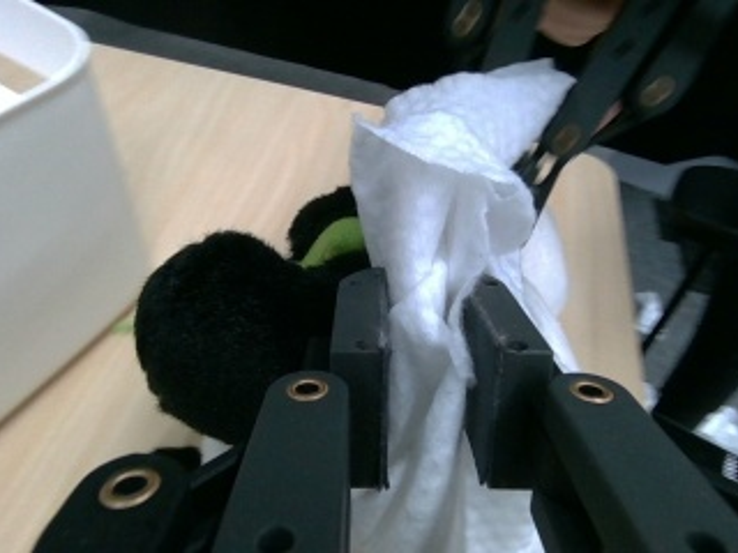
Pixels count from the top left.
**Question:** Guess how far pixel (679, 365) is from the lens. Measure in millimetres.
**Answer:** 487

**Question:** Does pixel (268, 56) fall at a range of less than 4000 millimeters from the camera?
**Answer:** Yes

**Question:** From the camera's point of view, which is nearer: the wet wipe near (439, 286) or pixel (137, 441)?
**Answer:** wet wipe near (439, 286)

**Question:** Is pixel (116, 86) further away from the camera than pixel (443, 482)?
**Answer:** Yes

